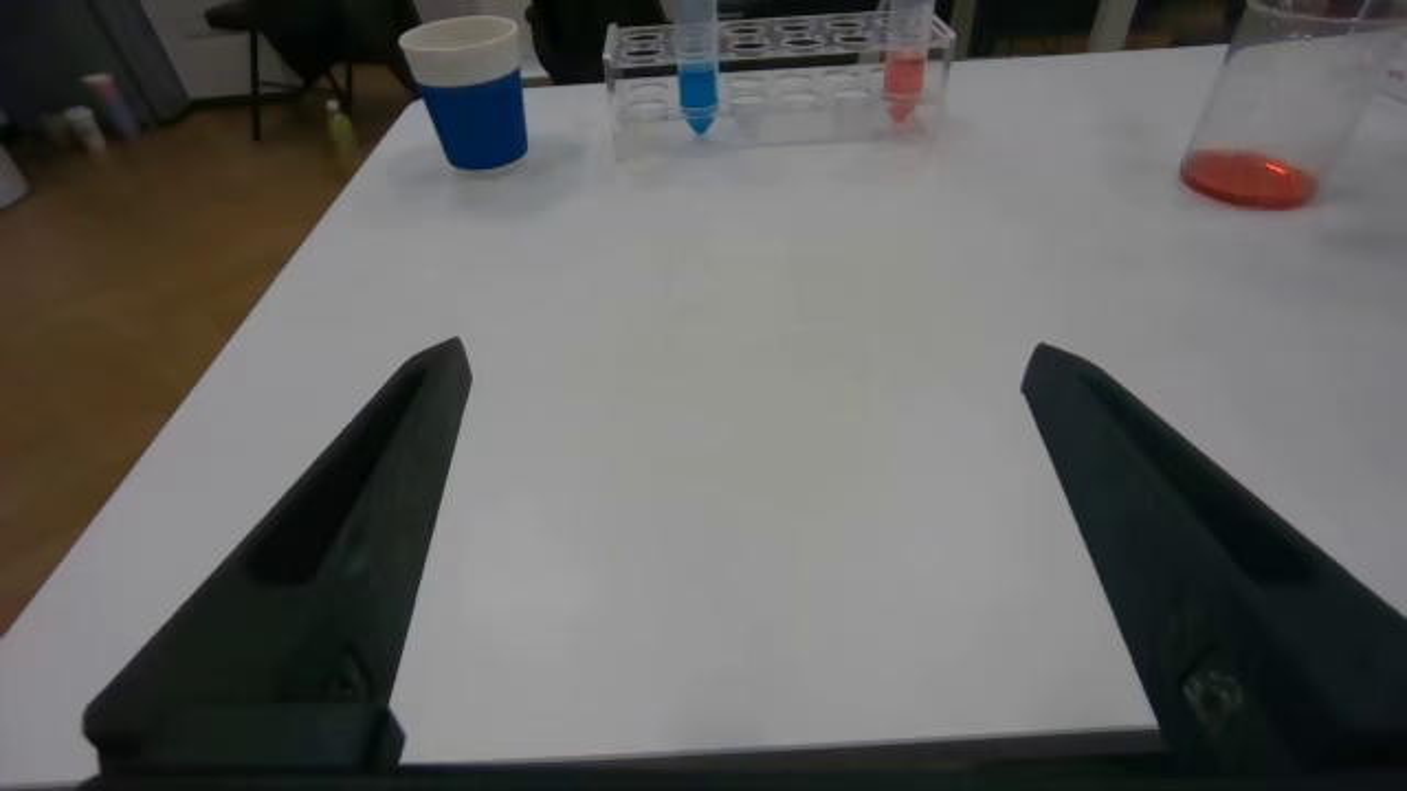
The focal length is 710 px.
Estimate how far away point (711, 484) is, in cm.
28.9
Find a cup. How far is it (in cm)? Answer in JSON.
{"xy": [462, 51], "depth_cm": 43.8}
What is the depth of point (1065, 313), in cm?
35.9
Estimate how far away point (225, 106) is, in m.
2.757
